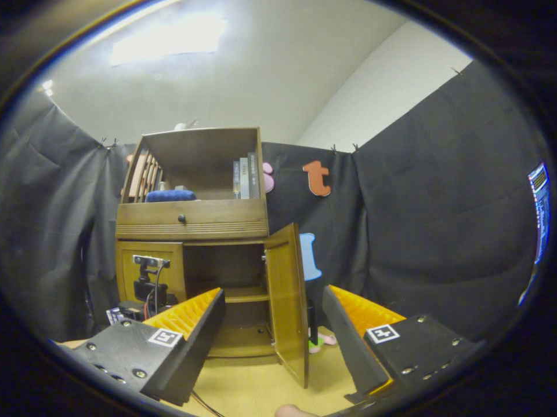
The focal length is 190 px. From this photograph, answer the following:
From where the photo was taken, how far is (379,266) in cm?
97.4

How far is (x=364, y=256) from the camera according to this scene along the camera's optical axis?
1.06 metres

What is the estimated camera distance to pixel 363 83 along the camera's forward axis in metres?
1.42

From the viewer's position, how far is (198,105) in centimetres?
192.4

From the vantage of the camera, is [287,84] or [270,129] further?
[270,129]

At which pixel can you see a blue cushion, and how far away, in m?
[170,196], 0.593 m

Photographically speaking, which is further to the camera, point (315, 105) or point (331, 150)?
point (315, 105)

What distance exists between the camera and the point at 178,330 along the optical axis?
7.4 cm

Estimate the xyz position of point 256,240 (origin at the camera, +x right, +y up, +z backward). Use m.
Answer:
(-0.072, -0.116, -0.592)

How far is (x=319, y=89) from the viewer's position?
1.94 meters

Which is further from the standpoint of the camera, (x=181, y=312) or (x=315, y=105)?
(x=315, y=105)

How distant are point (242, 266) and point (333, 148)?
3.996 ft

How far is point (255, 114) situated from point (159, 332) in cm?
276.3

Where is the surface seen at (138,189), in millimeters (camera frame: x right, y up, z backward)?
(-638, 106, -672)

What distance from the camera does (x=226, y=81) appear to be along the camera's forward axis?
1677mm

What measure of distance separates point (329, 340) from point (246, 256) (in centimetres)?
61.5

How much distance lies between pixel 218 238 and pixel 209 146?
0.60 metres

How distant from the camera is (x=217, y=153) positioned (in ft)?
3.09
